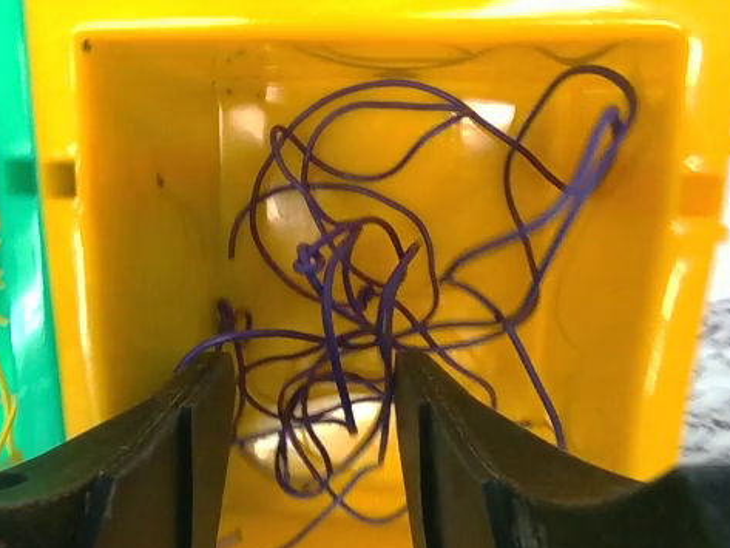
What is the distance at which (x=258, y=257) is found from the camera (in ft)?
0.606

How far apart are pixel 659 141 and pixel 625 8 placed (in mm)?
22

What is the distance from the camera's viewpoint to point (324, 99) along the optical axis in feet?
0.562

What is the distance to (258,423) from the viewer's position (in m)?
0.198

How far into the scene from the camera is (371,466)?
0.643 ft

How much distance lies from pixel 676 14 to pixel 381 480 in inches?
6.05

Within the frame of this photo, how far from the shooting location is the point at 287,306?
18.8 centimetres

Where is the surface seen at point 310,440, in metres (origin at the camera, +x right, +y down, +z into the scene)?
(-0.018, 0.055, 0.197)

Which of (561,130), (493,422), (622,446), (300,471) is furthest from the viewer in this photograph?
(300,471)

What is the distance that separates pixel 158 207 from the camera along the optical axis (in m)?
0.134

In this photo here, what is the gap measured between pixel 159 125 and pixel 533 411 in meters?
0.136

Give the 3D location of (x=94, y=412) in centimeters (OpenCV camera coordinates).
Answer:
(-5.3, 2.7, 11.6)

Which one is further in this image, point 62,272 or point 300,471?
point 300,471

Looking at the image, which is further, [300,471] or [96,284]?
[300,471]

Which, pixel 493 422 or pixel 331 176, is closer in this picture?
pixel 493 422

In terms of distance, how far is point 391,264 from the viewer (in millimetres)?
183

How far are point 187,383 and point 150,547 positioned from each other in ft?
0.124

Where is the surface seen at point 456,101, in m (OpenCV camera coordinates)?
(0.025, -0.048, 0.170)

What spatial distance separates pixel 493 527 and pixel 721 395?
157mm

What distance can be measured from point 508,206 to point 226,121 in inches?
3.36

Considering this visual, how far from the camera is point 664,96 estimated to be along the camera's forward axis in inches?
3.97

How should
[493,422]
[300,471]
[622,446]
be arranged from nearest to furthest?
[493,422], [622,446], [300,471]

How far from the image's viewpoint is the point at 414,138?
175 mm
